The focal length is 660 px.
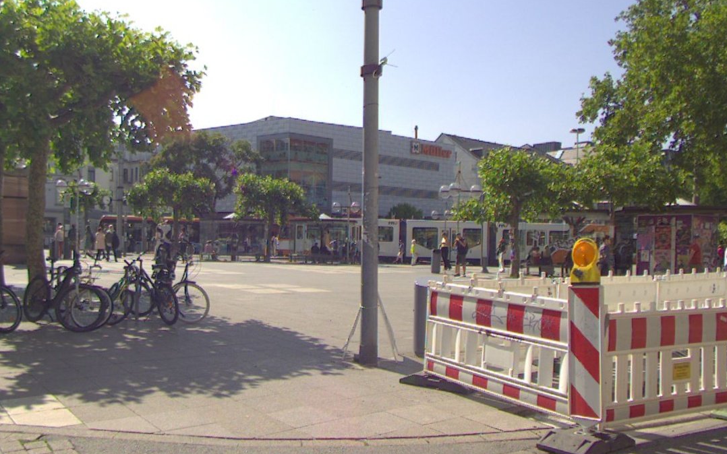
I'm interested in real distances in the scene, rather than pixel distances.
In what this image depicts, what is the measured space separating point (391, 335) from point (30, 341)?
509 centimetres

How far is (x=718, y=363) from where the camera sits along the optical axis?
6.70 metres

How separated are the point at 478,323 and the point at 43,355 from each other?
16.3 feet

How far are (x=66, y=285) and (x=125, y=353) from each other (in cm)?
305

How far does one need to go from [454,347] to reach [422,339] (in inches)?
18.7

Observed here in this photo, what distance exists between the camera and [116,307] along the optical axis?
11.5 m

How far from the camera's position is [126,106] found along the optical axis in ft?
33.3

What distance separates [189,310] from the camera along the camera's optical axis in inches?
455

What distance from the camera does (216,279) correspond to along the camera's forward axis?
17942 mm

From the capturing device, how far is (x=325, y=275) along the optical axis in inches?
830

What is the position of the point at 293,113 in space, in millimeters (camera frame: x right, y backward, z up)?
(-8123, -75395, 12417)

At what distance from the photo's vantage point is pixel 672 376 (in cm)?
624

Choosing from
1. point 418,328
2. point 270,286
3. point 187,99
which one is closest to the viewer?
point 418,328

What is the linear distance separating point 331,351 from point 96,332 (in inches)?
129

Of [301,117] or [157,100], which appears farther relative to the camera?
[301,117]

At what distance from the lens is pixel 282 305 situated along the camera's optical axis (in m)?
12.8

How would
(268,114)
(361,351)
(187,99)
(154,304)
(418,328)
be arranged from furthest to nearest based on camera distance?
(268,114), (187,99), (154,304), (418,328), (361,351)

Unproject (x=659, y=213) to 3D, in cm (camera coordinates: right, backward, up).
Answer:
(1109, -2708, 46)

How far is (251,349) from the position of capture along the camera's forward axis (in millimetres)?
8405

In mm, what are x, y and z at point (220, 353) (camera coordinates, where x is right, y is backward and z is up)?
(-1797, -8145, -1523)

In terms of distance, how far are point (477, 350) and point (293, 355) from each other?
8.29 ft

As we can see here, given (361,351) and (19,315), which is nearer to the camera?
(361,351)

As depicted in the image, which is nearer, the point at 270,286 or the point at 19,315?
the point at 19,315
